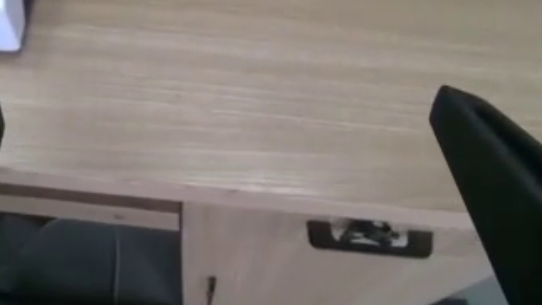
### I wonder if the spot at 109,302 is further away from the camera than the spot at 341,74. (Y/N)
Y.

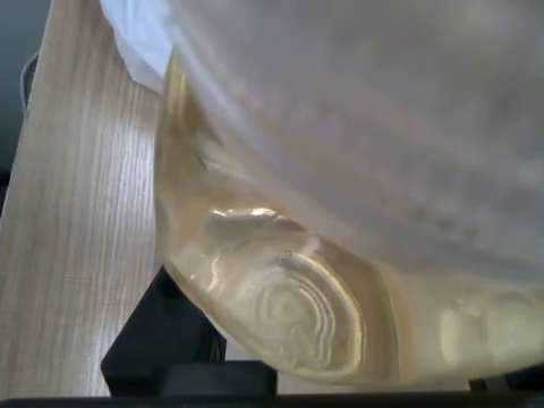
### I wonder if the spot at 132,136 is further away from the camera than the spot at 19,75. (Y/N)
N.

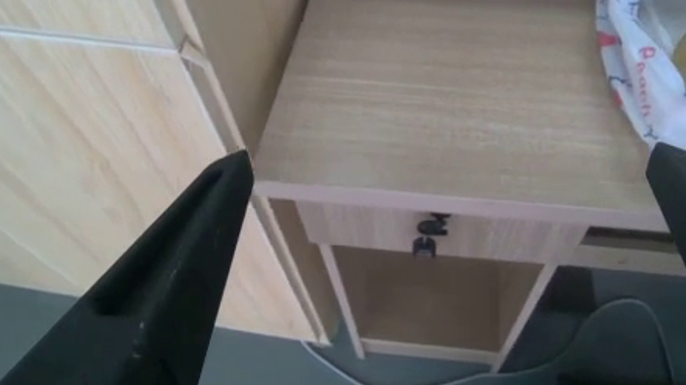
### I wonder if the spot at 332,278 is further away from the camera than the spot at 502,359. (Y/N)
N.

